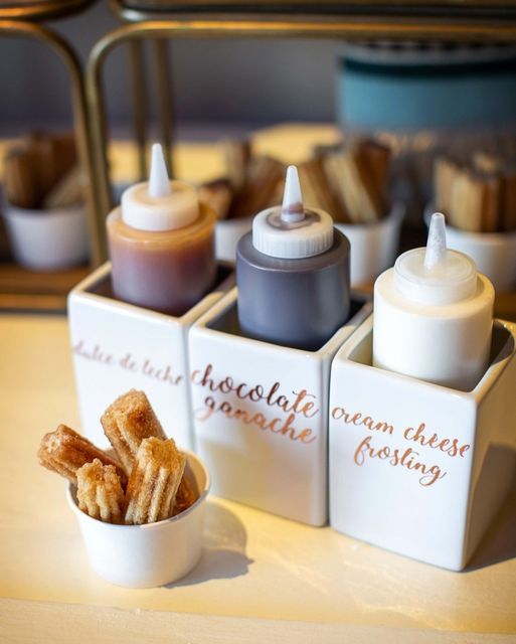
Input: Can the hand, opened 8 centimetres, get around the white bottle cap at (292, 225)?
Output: yes
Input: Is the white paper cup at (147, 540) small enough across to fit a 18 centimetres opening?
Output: yes
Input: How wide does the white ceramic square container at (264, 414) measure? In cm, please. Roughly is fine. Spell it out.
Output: eight centimetres
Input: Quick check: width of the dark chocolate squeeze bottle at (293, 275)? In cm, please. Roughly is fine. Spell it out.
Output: six centimetres
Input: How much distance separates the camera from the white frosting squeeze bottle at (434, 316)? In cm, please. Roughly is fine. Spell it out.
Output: seventy-eight centimetres
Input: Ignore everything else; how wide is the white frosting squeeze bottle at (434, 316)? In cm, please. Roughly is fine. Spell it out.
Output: six centimetres
